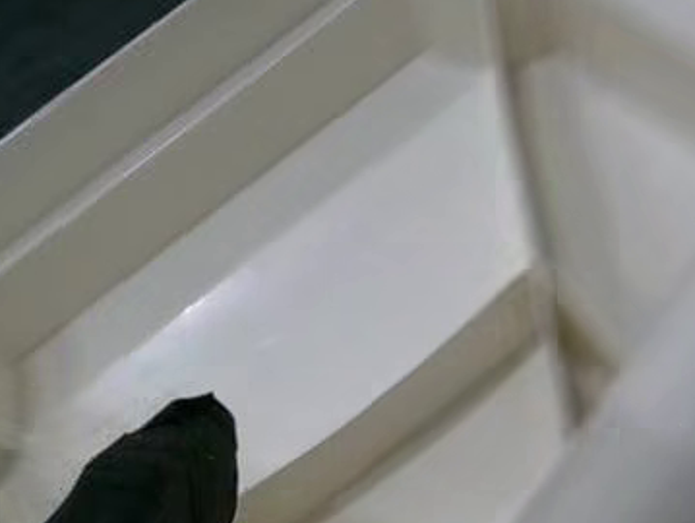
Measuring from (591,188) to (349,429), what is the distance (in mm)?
87

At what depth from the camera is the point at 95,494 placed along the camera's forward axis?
2.99 inches

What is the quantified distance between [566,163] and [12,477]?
0.17 metres

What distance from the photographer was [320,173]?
0.24m

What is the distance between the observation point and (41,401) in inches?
8.91

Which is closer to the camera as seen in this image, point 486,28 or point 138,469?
point 138,469

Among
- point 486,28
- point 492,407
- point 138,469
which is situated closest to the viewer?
point 138,469

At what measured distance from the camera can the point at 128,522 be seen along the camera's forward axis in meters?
0.07

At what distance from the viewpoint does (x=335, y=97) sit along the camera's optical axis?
0.805 feet

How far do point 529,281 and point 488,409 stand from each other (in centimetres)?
3.4

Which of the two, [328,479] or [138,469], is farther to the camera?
[328,479]

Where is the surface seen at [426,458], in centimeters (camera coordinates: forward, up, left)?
(18.0, -4.6, -1.8)

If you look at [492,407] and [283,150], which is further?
[283,150]

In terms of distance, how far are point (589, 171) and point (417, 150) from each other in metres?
0.06

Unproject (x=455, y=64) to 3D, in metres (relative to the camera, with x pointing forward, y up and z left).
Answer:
(0.242, 0.059, -0.033)

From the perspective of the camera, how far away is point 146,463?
0.08m

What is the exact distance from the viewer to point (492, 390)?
0.18m

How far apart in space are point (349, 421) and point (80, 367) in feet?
0.29

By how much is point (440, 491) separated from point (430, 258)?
2.65 inches

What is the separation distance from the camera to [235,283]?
23.8cm

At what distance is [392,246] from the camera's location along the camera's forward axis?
226mm

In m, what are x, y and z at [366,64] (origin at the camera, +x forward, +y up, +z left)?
(0.249, 0.061, -0.006)

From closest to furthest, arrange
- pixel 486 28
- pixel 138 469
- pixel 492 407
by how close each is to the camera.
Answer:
pixel 138 469, pixel 492 407, pixel 486 28
